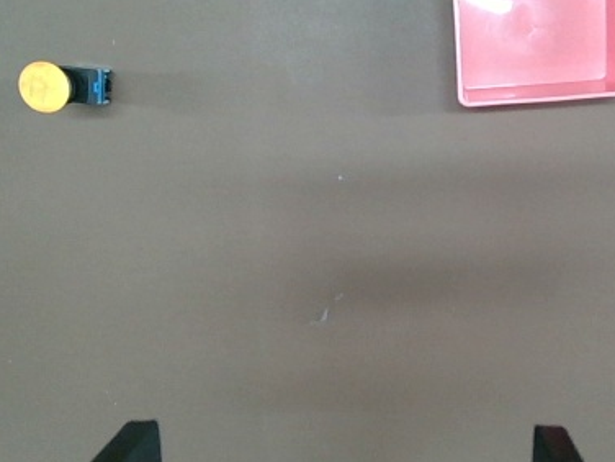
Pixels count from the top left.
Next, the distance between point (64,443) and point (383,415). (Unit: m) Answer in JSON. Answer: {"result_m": 0.327}
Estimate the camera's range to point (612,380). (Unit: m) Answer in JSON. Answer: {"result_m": 0.586}
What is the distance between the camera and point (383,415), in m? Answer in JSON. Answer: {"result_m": 0.629}
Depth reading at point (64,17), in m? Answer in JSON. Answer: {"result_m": 0.575}
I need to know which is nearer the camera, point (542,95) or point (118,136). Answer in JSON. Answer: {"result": "point (542,95)"}
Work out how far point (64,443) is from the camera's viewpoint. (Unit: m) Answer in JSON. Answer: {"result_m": 0.687}
